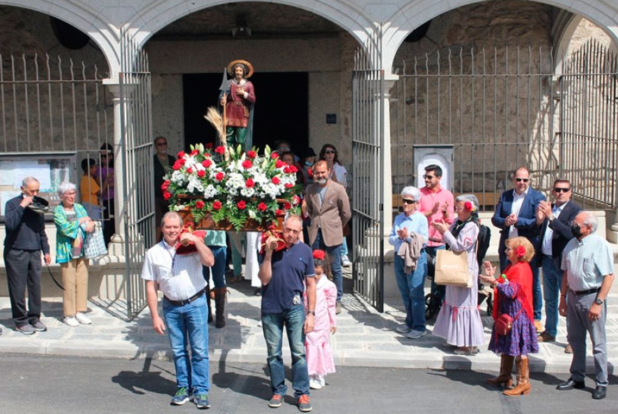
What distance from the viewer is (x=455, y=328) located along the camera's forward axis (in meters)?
8.04

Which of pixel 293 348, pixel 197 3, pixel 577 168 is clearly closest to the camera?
pixel 293 348

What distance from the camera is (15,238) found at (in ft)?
28.8

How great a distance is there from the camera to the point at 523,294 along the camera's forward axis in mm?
7076

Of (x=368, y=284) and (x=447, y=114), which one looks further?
(x=447, y=114)

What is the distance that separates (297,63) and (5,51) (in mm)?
4175

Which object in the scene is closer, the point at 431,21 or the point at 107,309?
the point at 107,309

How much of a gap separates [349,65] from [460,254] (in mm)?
5286

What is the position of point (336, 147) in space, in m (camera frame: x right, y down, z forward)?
(0.42, -0.90, 12.68)

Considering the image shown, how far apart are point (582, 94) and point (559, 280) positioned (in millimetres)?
4474

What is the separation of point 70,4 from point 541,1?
17.5ft

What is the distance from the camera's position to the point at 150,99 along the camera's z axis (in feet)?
32.0

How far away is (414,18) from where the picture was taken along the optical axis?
9614 millimetres

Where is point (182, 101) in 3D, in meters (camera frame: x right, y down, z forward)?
(-1.90, -1.59, 12.69)

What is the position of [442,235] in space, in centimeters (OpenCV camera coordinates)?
(128, 27, 804)

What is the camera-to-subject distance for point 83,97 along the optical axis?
12.5 meters

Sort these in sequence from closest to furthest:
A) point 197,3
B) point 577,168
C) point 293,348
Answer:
1. point 293,348
2. point 197,3
3. point 577,168

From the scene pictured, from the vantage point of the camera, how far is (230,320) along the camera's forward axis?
9.21m

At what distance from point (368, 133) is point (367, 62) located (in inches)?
32.2

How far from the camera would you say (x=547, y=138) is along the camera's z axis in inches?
489

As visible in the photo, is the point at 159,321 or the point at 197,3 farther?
the point at 197,3

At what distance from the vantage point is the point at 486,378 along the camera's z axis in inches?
300

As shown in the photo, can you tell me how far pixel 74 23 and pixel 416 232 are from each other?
446 centimetres
